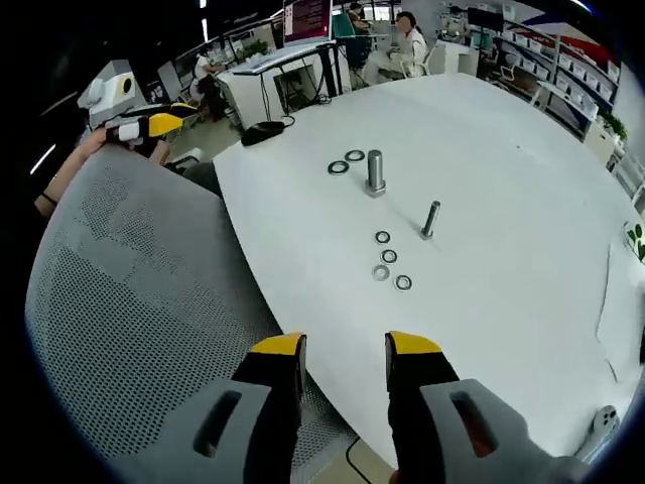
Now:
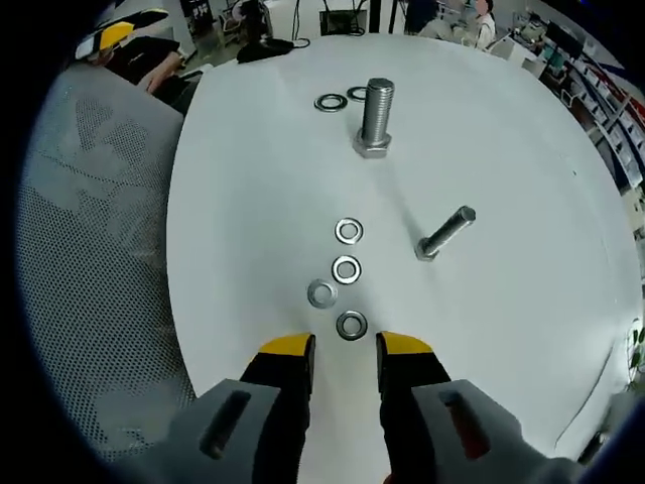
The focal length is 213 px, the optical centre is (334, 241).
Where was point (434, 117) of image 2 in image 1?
[403, 155]
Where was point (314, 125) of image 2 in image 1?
[334, 185]
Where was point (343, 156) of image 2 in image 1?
[361, 200]
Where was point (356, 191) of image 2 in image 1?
[377, 216]
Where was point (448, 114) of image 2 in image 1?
[412, 149]
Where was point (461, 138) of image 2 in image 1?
[424, 163]
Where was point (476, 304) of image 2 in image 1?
[466, 251]
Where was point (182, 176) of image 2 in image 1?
[252, 238]
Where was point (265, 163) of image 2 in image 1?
[315, 216]
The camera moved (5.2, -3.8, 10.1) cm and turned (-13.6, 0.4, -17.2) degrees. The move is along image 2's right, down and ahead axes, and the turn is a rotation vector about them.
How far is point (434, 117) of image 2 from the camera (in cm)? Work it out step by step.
Match in image 1: (403, 155)
Lens distortion: too large to triangulate
Depth by eye ≈ 19.0 cm
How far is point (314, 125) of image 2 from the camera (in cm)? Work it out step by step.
Match in image 1: (334, 185)
Lens distortion: too large to triangulate
Depth by eye ≈ 18.2 cm
